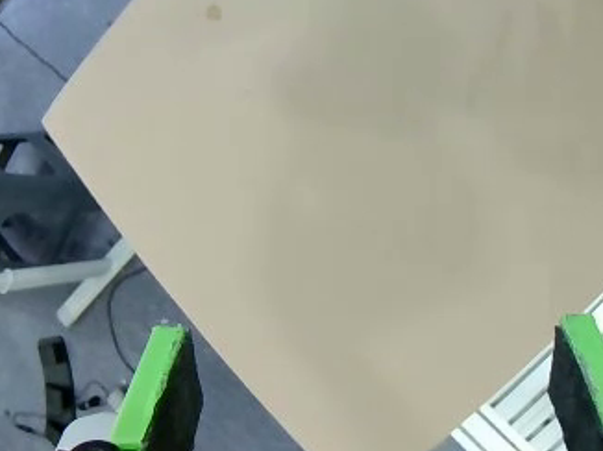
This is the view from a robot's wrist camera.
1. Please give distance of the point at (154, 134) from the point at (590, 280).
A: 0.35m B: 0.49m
B
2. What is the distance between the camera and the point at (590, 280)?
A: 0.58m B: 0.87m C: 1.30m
A
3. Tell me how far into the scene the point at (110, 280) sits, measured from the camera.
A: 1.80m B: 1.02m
A
